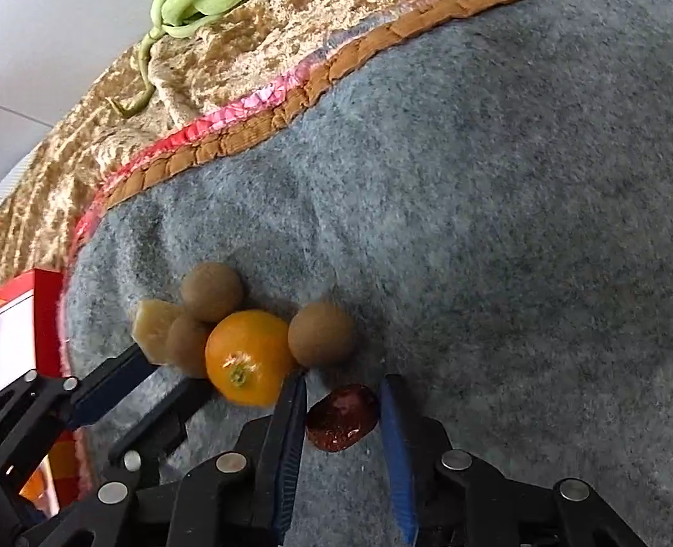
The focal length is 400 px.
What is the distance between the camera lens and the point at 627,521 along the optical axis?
72 mm

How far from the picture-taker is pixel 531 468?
9.2 cm

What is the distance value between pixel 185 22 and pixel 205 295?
0.177m

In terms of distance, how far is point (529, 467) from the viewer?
0.302 feet

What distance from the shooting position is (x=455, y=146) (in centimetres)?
10.2

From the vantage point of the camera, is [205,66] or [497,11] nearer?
[497,11]

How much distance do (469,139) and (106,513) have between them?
0.125m

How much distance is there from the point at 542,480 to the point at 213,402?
0.422ft

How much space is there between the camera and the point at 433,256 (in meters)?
0.106

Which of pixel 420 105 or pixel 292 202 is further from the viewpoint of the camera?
pixel 292 202

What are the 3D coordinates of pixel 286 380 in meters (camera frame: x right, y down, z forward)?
(-0.015, 0.032, 0.116)

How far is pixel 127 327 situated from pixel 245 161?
106 millimetres

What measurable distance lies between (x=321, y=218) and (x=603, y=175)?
0.283ft

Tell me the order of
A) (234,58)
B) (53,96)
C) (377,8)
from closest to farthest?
(377,8)
(234,58)
(53,96)

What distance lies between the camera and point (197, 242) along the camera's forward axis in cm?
15.3

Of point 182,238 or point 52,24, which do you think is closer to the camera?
point 182,238

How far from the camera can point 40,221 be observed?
249mm

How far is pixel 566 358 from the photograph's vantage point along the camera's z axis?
3.65 inches

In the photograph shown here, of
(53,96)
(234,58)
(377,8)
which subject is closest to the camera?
(377,8)

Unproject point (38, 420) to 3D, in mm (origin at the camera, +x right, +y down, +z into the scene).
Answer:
(-126, 61, 123)

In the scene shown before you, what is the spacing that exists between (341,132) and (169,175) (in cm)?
8.9

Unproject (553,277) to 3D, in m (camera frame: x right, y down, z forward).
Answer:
(0.058, 0.001, 0.094)

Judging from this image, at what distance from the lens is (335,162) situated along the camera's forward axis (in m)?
0.119
